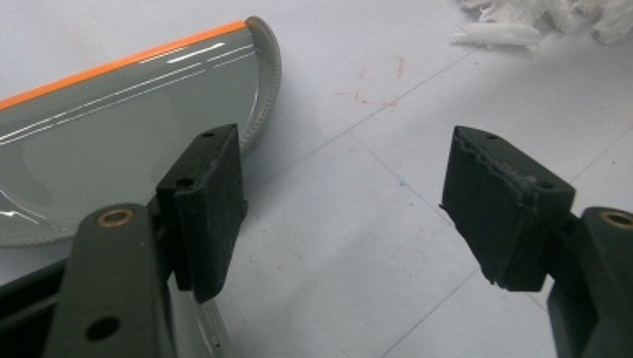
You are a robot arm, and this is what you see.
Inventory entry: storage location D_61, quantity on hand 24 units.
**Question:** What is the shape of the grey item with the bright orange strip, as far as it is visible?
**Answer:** The visible part is roughly a half-oval, with one straight edge and a curved opposite side.

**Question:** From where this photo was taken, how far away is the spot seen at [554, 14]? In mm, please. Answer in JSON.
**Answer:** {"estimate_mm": 235}

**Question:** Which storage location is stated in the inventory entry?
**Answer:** The stated storage location is D_61.

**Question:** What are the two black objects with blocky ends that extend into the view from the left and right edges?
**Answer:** Gripper fingers

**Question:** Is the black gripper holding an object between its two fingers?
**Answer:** No, it is not.

